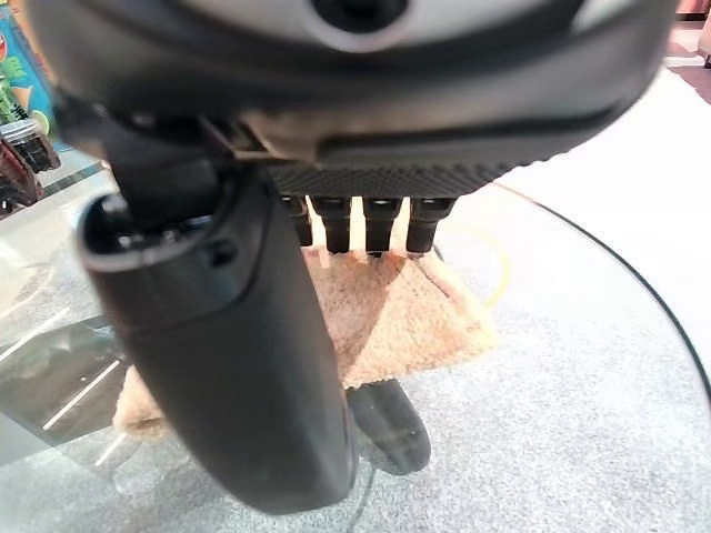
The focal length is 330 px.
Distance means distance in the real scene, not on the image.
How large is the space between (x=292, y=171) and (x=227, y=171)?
0.048ft

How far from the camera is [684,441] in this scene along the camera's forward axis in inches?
6.43

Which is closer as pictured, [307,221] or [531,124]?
[531,124]

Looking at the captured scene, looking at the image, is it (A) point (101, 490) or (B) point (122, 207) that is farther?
(A) point (101, 490)

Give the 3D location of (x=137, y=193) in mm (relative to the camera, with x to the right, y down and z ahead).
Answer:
(-38, -15, 59)

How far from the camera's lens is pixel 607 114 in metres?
0.054

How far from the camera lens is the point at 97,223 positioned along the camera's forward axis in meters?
0.061

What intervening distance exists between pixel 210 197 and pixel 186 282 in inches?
0.64

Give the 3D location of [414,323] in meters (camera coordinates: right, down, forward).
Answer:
(0.025, 0.019, 0.140)

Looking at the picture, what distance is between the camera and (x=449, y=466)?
6.27 inches

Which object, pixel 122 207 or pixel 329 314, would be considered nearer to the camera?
pixel 122 207

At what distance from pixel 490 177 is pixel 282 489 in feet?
0.309

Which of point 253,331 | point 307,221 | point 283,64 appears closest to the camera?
point 283,64

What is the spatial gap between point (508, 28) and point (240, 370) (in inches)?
2.96

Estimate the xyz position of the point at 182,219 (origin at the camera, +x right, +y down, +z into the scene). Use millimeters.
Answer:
(-32, -11, 63)

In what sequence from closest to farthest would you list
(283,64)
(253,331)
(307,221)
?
(283,64) < (253,331) < (307,221)

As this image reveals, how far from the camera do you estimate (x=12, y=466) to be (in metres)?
0.199

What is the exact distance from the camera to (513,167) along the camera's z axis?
2.54 inches

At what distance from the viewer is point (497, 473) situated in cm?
15.6

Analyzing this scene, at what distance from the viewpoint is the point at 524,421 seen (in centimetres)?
17.2

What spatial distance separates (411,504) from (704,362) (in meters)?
0.182

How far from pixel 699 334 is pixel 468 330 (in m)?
0.164

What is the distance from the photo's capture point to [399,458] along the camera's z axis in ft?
0.535
